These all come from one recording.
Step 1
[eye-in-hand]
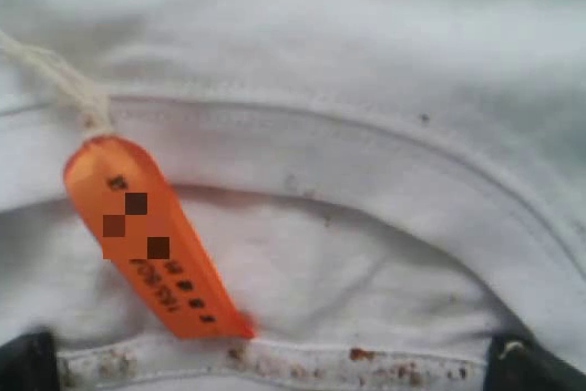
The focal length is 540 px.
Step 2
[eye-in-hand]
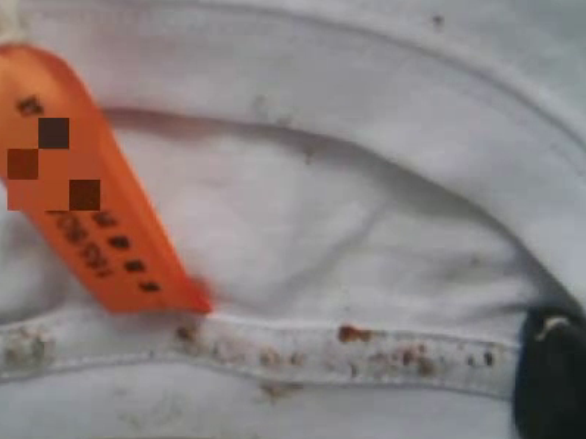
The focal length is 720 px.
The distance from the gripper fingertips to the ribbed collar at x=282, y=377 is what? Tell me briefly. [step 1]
roughly 0.7 cm
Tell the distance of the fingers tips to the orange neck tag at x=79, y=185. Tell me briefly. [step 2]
The fingertips are 4.0 cm from the orange neck tag at x=79, y=185.
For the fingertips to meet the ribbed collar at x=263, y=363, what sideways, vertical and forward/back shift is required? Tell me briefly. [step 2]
That's 0.4 cm right, 0.4 cm down and 0.6 cm forward.
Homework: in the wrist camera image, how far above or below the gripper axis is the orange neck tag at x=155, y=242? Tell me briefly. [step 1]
It's 3.3 cm up.
